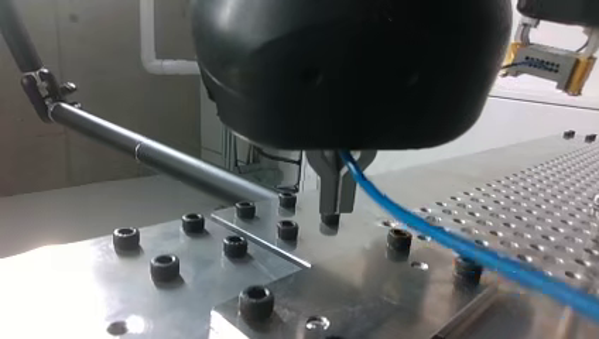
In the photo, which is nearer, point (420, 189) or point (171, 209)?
point (420, 189)

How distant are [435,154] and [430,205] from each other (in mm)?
1125

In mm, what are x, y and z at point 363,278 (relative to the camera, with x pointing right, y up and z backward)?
(21, -34, -152)

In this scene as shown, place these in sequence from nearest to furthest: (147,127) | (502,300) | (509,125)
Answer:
(502,300) → (509,125) → (147,127)

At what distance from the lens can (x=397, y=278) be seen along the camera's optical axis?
6.11 inches

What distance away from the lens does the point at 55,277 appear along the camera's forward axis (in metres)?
0.141

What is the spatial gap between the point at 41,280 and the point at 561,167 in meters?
0.444

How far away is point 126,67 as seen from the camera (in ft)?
7.396

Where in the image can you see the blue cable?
(452, 245)

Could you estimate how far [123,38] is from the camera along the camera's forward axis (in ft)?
7.258

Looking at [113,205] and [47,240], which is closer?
[47,240]

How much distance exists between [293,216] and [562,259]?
0.128 m

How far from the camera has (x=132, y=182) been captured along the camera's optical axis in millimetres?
2453

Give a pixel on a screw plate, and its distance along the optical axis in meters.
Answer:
[283, 281], 0.144 meters

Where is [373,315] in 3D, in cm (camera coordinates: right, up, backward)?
(2.1, -4.0, -13.0)

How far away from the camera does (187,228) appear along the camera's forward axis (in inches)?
7.32

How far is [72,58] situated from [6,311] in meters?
2.308

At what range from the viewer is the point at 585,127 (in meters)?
1.052

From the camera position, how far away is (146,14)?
1.665m
